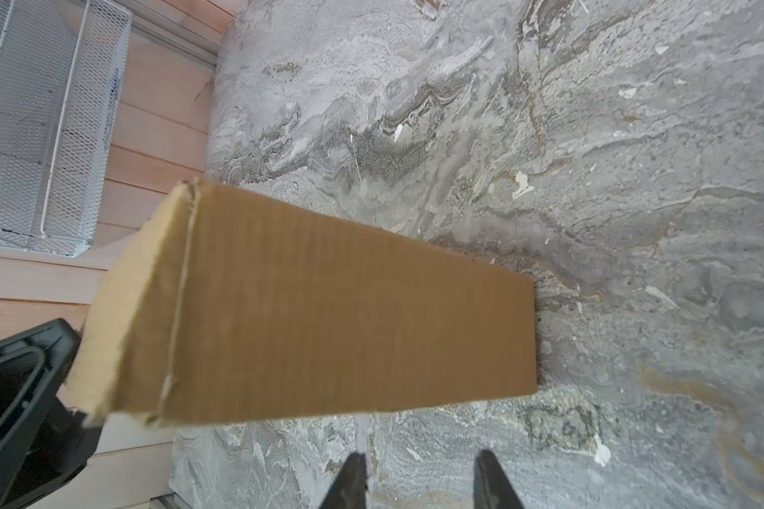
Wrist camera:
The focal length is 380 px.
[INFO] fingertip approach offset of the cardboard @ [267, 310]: 1.7 centimetres
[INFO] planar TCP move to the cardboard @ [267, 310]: 3.6 centimetres left, 3.4 centimetres up
